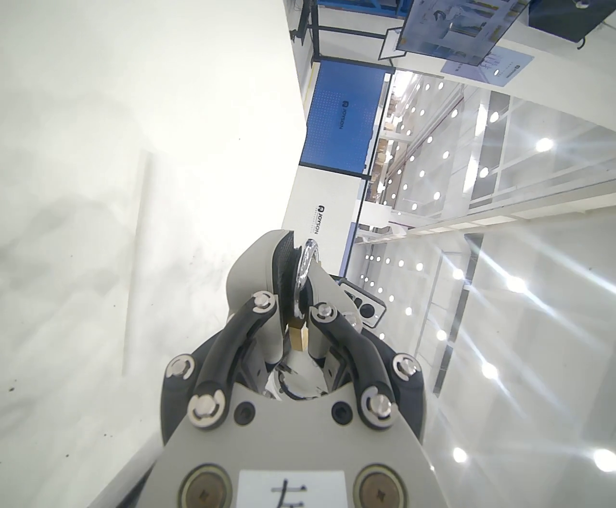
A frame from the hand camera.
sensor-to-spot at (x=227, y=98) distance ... 0.23 m.
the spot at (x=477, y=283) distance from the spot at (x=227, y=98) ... 5.63 m.
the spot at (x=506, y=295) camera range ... 3.93 m.
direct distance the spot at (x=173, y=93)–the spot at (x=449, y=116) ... 6.89 m.
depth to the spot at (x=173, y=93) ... 0.16 m.
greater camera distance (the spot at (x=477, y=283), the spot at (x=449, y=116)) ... The spot at (x=449, y=116).
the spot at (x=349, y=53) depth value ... 2.62 m.
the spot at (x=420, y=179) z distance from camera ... 5.86 m.
